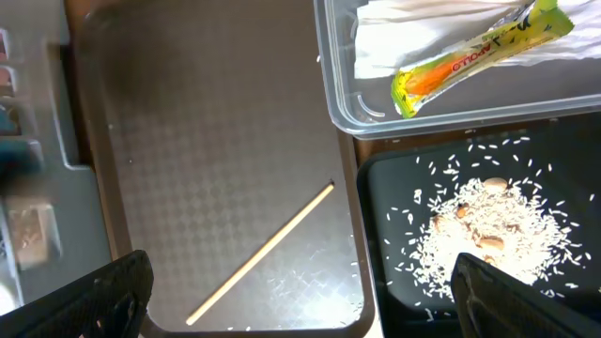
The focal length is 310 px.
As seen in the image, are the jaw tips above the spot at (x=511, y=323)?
Yes.
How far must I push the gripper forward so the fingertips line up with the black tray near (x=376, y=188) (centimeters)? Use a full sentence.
Along the tool axis, the black tray near (x=376, y=188) sits beyond the tool tip by 18.9 cm.
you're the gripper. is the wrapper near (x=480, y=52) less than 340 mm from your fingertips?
Yes.
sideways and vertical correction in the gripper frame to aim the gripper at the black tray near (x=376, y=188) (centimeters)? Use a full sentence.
The alignment correction needed for the black tray near (x=376, y=188) in the end effector's frame is 7.4 cm right and 6.9 cm down.
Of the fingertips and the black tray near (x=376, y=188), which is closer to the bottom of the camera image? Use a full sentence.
The fingertips are closer to the bottom edge than the black tray near (x=376, y=188).
